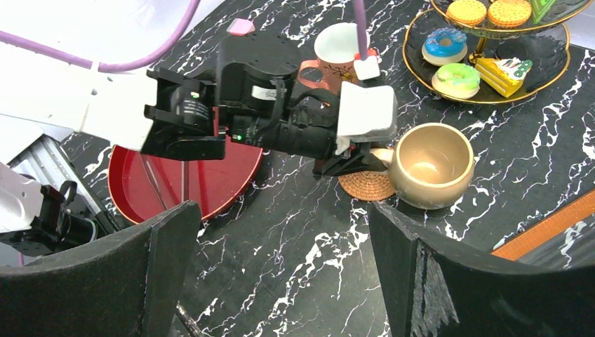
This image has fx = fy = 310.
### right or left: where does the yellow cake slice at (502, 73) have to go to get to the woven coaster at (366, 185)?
Left.

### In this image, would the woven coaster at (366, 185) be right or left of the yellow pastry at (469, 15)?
Left.

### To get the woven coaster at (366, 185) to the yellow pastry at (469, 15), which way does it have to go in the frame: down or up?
Up.

